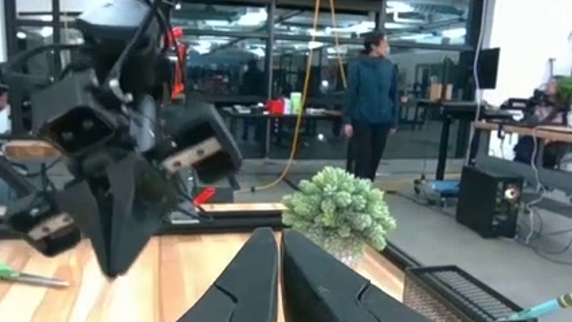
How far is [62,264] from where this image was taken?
586mm

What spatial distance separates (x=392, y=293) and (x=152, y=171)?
0.391m

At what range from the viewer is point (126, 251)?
27.8 centimetres

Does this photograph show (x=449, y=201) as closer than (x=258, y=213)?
No

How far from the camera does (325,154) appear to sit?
5.139 m

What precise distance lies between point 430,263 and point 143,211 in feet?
9.107

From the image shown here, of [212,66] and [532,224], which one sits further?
[212,66]

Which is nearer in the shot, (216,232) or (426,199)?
(216,232)

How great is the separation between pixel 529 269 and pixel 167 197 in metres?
3.050

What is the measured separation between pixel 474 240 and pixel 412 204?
954 mm

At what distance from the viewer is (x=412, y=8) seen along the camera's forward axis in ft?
16.986

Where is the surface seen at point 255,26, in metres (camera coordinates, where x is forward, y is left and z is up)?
(4.824, 0.343, 1.482)

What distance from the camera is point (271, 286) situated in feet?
0.241

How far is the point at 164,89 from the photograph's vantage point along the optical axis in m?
0.413

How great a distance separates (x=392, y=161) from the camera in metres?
5.241

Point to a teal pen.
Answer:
(547, 305)

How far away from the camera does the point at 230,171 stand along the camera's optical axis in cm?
34.3

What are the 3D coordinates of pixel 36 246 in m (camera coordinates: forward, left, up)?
(0.336, 0.203, -0.069)
